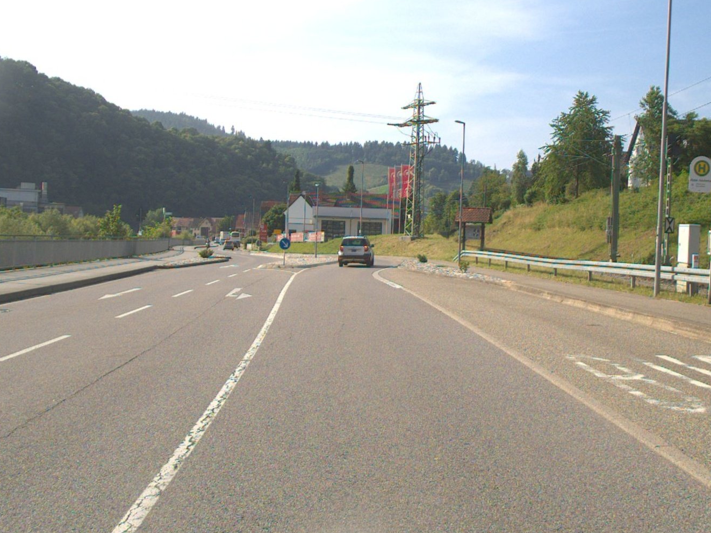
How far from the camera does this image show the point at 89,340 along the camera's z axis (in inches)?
497

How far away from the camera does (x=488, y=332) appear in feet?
44.9

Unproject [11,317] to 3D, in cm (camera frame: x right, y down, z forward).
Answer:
(-636, 90, 1625)

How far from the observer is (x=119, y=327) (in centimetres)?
1450

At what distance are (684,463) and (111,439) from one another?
420 centimetres

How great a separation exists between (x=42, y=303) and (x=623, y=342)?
42.3 ft

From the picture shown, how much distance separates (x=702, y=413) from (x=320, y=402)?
3.44 metres

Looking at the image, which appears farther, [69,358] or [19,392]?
[69,358]

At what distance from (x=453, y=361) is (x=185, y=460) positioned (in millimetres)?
5255

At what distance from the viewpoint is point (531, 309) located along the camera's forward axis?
18.1m

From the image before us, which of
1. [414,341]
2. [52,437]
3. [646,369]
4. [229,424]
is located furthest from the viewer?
[414,341]

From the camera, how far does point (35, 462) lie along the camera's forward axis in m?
5.99

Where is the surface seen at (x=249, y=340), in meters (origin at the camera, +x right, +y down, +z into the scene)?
(-1.55, 1.04, 12.78)

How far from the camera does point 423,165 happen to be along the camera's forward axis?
76954mm

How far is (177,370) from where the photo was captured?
10.0 metres

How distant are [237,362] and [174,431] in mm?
3576

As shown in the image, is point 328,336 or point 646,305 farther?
point 646,305

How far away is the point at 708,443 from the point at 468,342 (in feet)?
20.7

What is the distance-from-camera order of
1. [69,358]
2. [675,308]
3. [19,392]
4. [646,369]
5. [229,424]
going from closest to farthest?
[229,424] < [19,392] < [646,369] < [69,358] < [675,308]

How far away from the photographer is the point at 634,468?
5875mm

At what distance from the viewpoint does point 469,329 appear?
14443 millimetres

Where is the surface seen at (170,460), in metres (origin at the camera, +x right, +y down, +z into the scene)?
(-1.29, 1.29, 6.12)

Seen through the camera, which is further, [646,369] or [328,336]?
[328,336]
